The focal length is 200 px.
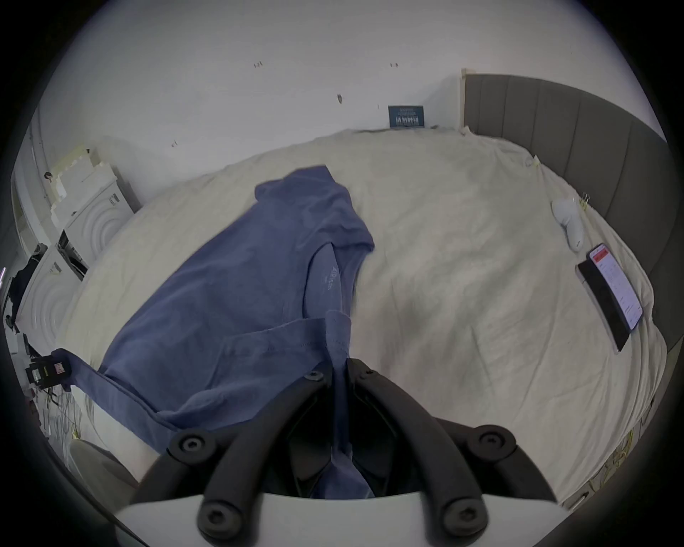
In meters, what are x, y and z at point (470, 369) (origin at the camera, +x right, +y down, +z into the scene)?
(0.110, 0.083, 0.140)

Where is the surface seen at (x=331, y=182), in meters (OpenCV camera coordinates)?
(-0.020, -0.162, 0.335)

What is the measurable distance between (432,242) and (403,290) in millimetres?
82

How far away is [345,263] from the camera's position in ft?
0.729

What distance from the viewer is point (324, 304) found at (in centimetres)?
18.8

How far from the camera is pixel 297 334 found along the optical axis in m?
0.173

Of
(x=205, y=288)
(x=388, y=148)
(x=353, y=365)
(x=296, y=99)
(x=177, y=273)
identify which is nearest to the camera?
(x=353, y=365)

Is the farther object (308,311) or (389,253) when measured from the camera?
(389,253)

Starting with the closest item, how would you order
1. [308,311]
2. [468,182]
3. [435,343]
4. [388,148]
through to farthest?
[435,343] < [308,311] < [468,182] < [388,148]

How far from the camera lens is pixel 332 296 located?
0.616 ft

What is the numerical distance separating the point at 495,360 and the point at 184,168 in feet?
5.007

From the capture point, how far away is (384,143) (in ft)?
1.750

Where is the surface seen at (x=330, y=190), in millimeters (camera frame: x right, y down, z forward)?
(-19, -137, 315)

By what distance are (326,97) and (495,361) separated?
1.090m

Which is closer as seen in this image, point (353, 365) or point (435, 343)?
point (353, 365)

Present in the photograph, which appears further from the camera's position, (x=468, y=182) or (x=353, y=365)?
(x=468, y=182)

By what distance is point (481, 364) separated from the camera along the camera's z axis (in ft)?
0.460

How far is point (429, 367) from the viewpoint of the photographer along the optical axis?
151 mm

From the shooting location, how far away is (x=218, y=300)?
0.214 metres

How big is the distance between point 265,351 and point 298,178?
0.313m

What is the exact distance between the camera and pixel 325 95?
0.703 m

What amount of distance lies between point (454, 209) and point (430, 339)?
0.207 meters

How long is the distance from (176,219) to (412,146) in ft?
2.379
